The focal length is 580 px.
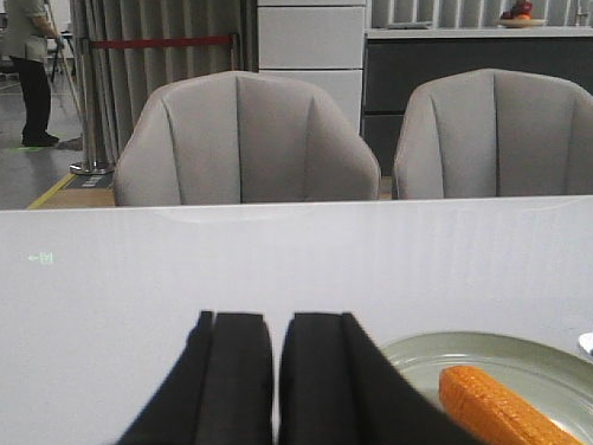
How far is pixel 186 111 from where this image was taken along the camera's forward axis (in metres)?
1.11

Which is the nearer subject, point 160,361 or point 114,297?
point 160,361

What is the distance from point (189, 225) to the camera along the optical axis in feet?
2.60

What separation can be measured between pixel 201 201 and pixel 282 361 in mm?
1050

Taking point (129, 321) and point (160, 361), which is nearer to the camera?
point (160, 361)

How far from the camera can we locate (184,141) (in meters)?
1.10

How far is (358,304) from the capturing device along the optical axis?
0.58 m

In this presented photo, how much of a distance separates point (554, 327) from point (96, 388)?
15.75 inches

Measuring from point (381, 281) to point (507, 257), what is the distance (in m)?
0.17

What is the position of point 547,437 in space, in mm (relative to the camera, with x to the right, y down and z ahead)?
(139, 120, 332)

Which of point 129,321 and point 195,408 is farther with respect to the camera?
point 129,321

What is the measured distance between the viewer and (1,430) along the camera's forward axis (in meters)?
0.40

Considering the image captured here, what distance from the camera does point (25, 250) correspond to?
701 mm

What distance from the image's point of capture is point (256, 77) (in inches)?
46.82

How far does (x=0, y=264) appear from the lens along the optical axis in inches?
26.13

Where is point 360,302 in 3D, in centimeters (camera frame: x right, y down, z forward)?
(6.3, 7.9, 58.1)

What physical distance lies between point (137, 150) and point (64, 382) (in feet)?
2.10

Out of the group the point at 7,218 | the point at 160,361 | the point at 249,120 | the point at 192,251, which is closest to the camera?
the point at 160,361

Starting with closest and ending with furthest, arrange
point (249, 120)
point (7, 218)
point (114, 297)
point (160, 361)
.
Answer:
point (160, 361)
point (114, 297)
point (7, 218)
point (249, 120)

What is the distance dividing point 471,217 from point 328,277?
0.968ft

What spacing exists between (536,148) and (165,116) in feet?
2.43

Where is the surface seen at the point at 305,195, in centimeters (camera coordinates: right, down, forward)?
(1.9, -5.2, 114.1)

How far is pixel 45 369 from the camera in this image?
0.47m
